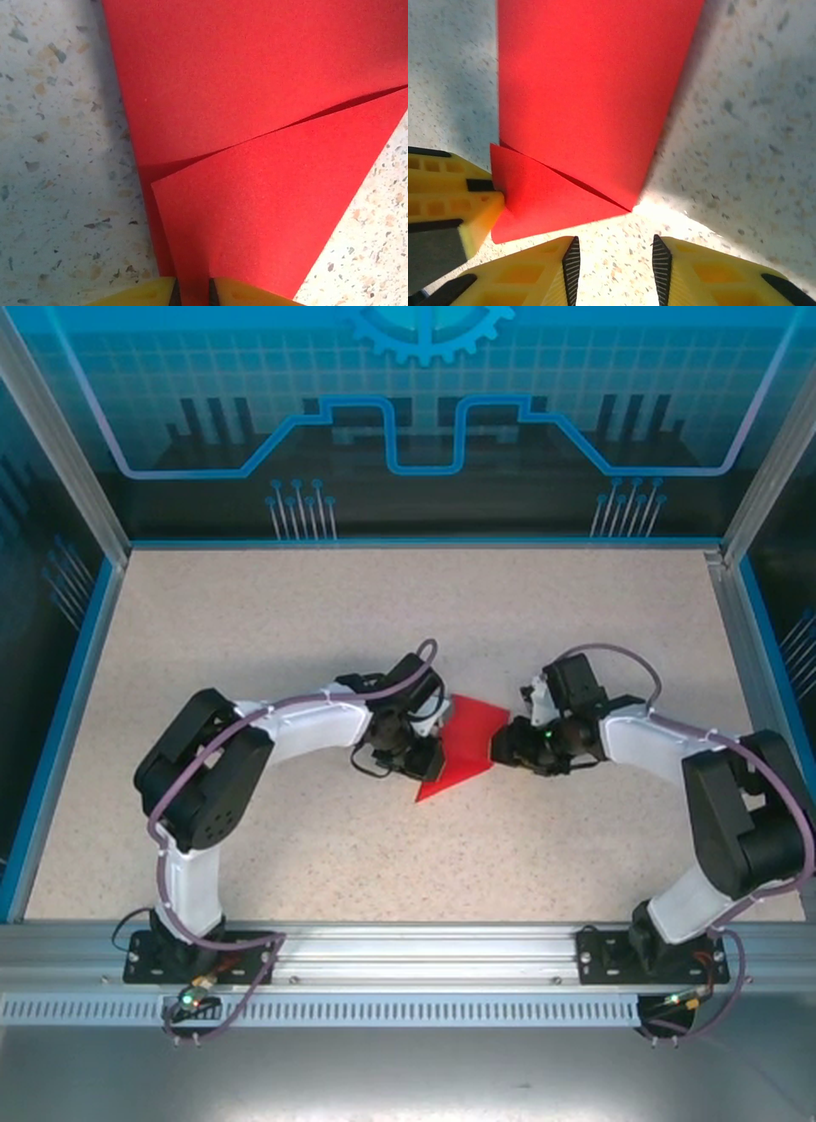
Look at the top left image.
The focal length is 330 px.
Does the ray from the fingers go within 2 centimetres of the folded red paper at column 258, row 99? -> Nope
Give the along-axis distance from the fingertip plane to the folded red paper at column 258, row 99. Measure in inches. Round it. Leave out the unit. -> 1
